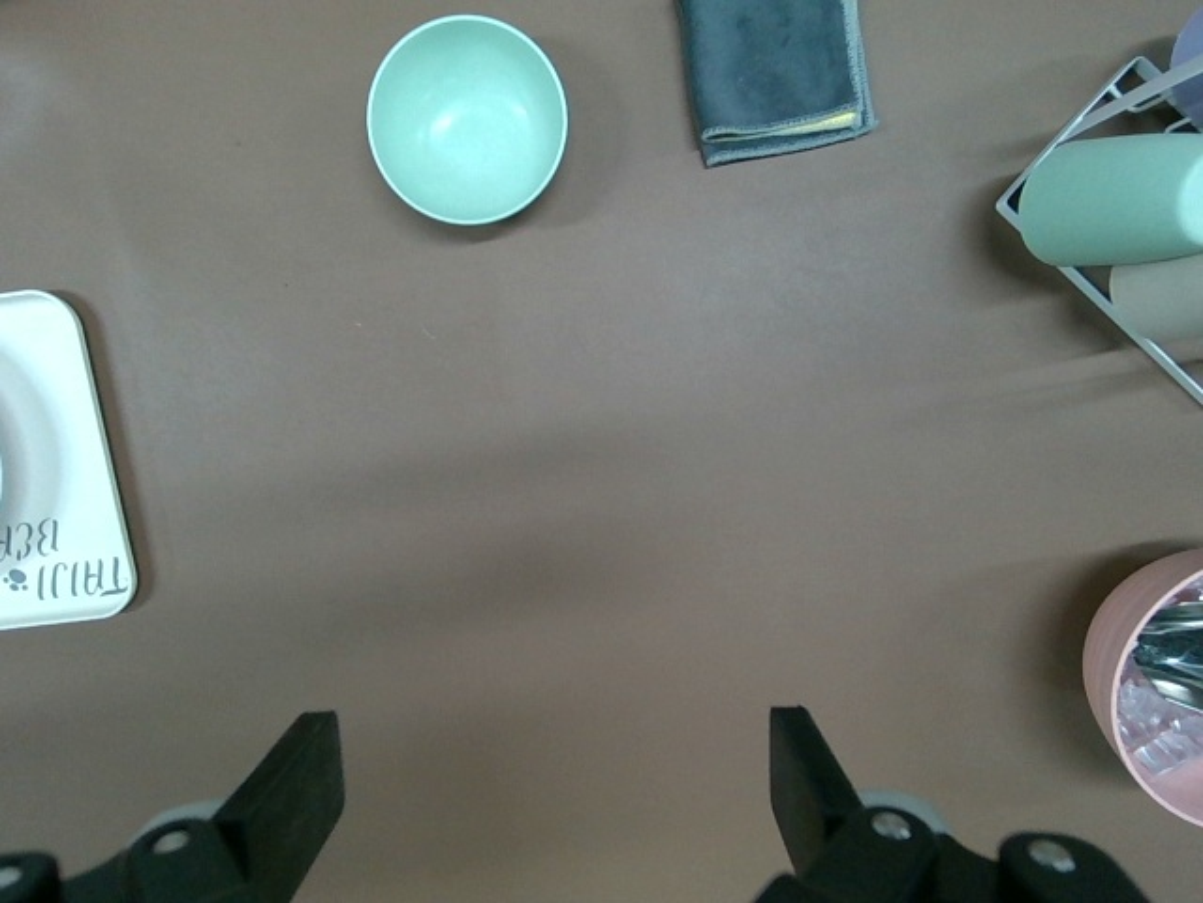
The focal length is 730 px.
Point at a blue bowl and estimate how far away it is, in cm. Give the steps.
Location: (465, 98)
Opposite edges: (367, 120), (566, 120)
Size in pixels = 566 - 367 = 199 px
Real size: about 13.6 cm
Distance = focal length * real size / size in pixels = 730 * 13.6 / 199 = 49.9 cm
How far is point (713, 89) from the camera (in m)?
0.511
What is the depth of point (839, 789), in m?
0.116
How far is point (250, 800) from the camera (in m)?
0.115
